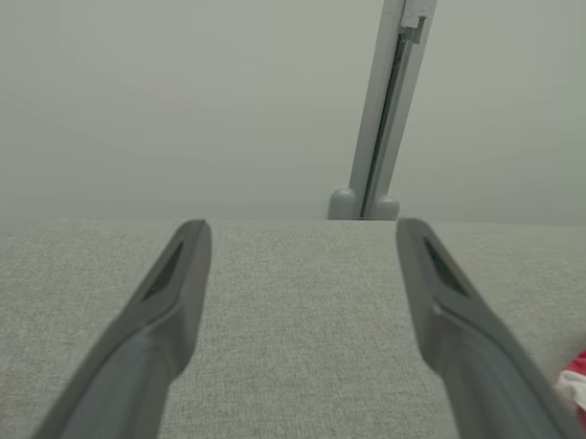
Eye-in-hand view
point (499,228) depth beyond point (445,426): 21.1 centimetres
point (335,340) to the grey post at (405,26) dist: 49.2 centimetres
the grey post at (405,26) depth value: 61.3 centimetres
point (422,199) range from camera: 75.1 centimetres
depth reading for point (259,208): 73.9 centimetres
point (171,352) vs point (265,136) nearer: Point (171,352)
